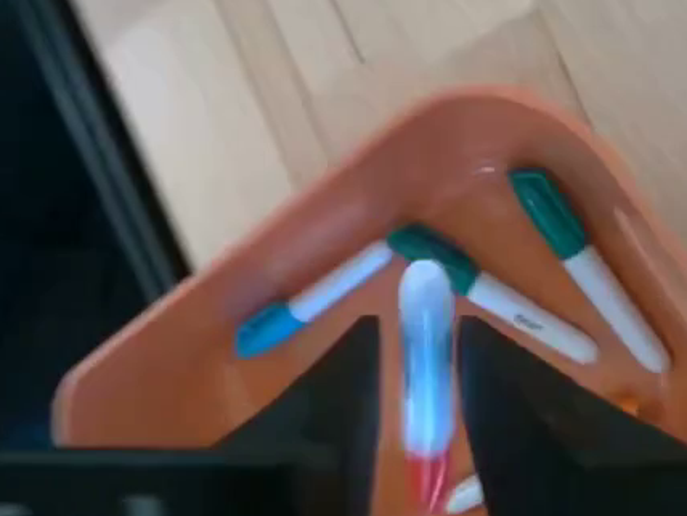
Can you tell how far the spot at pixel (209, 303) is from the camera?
18.5 centimetres.

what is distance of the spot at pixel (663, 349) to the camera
17.6 centimetres.

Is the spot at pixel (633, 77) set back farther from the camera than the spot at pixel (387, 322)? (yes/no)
No.

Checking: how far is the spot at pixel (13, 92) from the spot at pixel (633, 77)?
30.1 centimetres.

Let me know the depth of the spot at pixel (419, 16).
20.0 centimetres.

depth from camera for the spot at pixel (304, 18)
21.9 centimetres.

